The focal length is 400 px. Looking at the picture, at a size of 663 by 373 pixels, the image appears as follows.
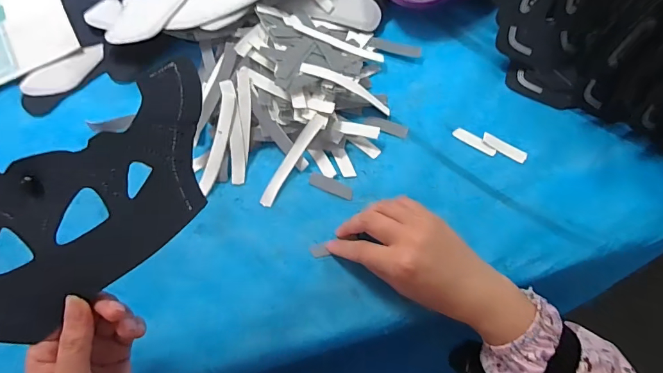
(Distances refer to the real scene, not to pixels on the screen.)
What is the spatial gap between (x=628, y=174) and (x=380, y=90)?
10.43 inches

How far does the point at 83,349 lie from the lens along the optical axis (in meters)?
0.251

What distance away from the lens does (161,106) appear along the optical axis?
10.00 inches

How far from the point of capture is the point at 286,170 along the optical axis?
1.300ft

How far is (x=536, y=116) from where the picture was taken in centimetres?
42.5

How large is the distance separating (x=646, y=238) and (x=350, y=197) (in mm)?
283

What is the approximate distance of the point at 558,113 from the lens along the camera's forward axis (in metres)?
0.424

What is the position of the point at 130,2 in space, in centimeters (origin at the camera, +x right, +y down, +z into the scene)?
(-22.4, -20.6, 44.3)

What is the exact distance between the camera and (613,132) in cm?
41.3

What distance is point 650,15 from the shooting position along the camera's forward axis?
360 mm

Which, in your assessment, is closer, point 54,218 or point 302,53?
point 54,218

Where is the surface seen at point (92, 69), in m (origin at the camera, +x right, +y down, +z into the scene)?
(-0.279, -0.136, 0.462)

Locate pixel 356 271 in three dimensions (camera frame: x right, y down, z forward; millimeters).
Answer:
(23, 78, 362)

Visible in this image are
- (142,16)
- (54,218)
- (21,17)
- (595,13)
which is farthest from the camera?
(21,17)

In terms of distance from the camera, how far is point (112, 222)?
25.3cm

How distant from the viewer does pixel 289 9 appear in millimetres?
449

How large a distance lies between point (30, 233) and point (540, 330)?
0.365 metres

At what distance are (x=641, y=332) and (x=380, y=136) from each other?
0.913 m

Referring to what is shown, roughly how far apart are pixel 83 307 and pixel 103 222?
5.6 cm

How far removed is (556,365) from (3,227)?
41.0cm

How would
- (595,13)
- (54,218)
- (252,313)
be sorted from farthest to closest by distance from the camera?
(595,13), (252,313), (54,218)

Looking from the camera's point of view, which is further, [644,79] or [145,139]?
[644,79]

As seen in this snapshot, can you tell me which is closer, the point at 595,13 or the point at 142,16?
the point at 595,13
